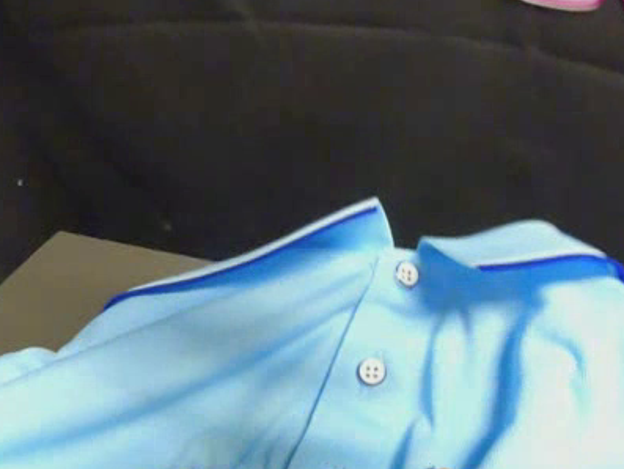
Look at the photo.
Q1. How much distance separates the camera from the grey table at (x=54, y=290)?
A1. 25.3 centimetres

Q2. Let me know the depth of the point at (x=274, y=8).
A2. 54.6 centimetres

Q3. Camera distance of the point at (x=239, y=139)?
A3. 66.4 centimetres

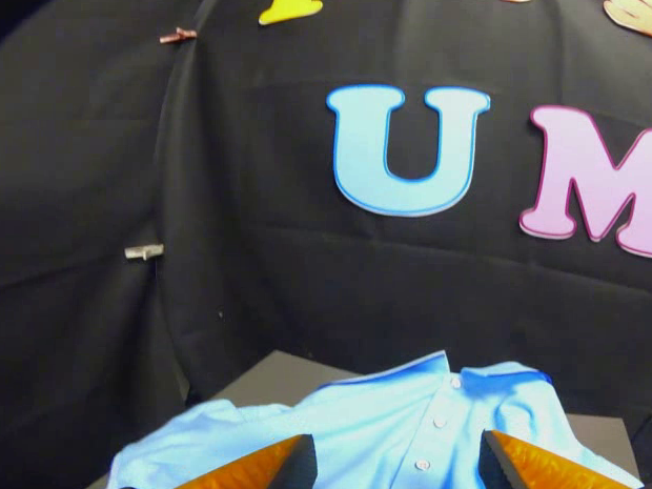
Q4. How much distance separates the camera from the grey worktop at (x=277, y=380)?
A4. 32.6 centimetres

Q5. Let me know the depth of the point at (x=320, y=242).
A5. 75.9 centimetres

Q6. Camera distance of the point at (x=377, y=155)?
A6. 67.4 centimetres

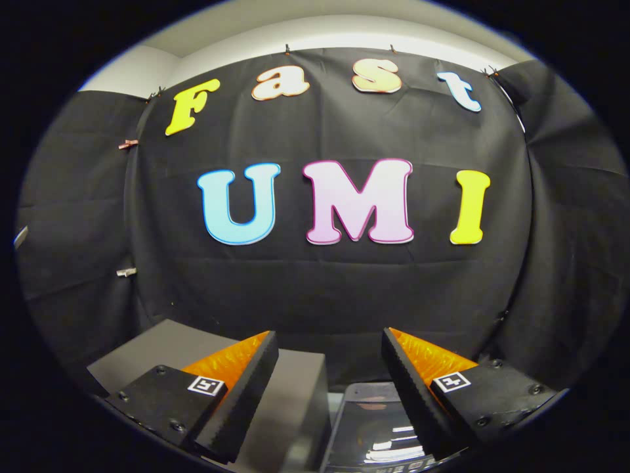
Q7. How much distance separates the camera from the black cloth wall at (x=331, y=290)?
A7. 72.6 centimetres

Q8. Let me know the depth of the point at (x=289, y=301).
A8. 75.5 centimetres

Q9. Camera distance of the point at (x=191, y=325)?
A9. 84.3 centimetres

